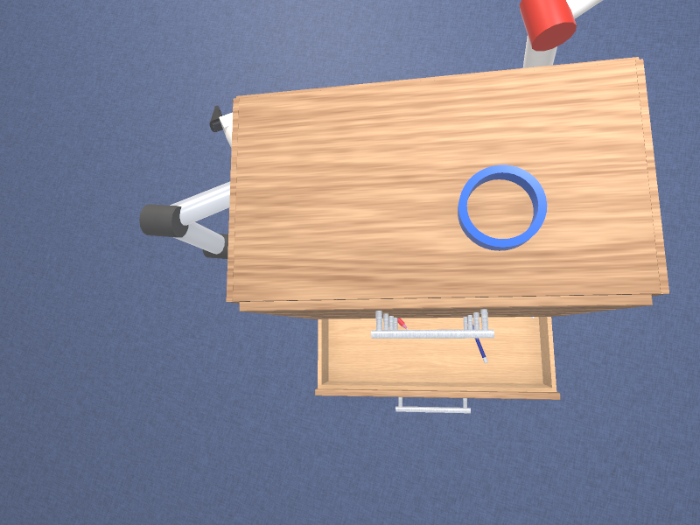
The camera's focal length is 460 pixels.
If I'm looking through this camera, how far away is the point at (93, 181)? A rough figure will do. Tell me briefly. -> It's roughly 1220 millimeters from the lens.
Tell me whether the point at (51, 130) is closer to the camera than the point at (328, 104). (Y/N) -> N.
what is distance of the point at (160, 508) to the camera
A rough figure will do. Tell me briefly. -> Depth: 1057 millimeters.
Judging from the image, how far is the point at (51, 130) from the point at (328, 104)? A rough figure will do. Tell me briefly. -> It comes to 1068 millimeters.
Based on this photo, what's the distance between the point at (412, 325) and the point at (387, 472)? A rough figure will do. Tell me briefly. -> Best guess: 319 millimeters.
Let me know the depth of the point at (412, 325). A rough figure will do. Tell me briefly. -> The point at (412, 325) sits about 1011 millimeters away.
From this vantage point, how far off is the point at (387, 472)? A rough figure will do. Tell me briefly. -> Somewhere near 985 millimeters.
